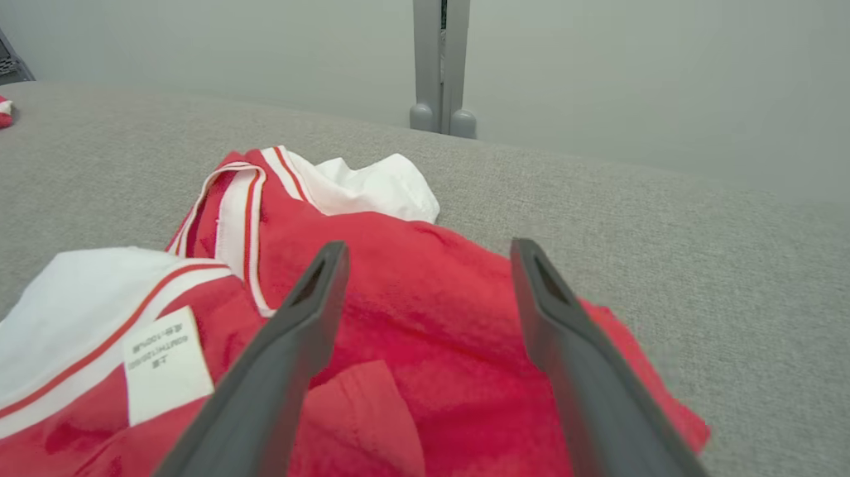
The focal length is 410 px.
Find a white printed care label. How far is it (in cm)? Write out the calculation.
Position in the image: (169, 379)
Edges: (127, 379), (201, 349)
Size in pixels = sqrt((201 - 127)**2 + (379 - 349)**2) = 80 px
Actual size ~ 2.7 cm
Depth = focal length * actual size / size in pixels = 410 * 2.7 / 80 = 13.8 cm
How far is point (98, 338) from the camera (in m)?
0.16
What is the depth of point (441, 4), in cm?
53.5
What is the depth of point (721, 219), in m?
0.27
